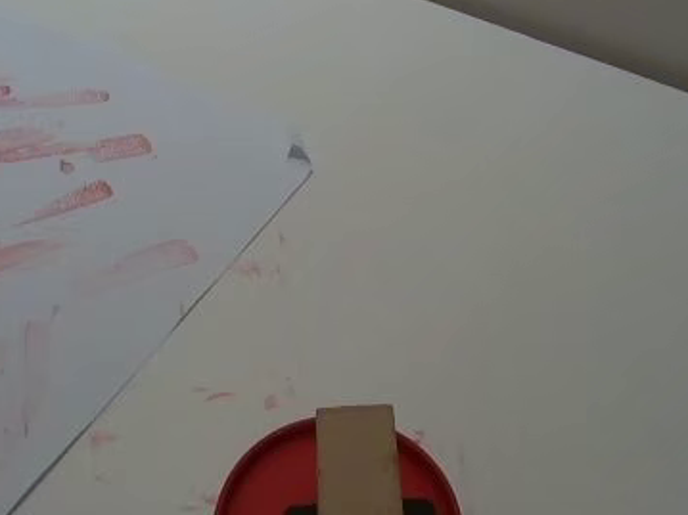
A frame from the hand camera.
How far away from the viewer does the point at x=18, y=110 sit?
Approximately 30.3 centimetres.
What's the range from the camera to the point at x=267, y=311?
Approximately 25.5 centimetres.
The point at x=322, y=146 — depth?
Approximately 30.5 centimetres.
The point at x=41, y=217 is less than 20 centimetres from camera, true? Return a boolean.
False
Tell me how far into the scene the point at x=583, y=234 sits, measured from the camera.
Approximately 28.7 centimetres.
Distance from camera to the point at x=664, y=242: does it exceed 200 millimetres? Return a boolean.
True
